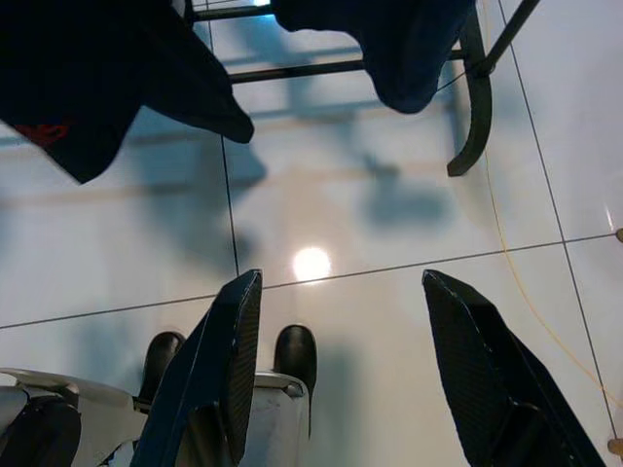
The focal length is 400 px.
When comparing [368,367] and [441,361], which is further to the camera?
[368,367]

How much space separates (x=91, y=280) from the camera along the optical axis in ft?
2.257

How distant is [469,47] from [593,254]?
0.432 m

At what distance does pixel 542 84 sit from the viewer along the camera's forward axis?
764 millimetres

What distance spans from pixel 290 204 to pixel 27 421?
0.489 metres

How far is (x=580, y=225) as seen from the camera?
0.719 meters

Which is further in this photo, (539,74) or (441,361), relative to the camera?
(539,74)

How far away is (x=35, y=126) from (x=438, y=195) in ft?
2.014

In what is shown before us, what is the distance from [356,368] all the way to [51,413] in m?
0.460

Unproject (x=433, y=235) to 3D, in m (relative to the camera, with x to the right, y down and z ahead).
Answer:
(0.218, 0.010, 0.710)

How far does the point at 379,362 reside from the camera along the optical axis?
66.8 cm

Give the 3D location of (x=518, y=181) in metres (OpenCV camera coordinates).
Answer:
(0.381, -0.090, 0.728)

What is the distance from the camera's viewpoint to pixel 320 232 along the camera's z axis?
0.706 meters

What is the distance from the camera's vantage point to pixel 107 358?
66.0cm

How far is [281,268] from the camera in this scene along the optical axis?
69.5 cm

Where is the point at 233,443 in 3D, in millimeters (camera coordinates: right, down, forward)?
(-15, 41, 76)

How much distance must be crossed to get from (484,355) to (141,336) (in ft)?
2.269

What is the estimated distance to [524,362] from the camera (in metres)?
0.075

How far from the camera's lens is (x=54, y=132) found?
29.5 centimetres

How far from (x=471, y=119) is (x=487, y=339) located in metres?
0.623
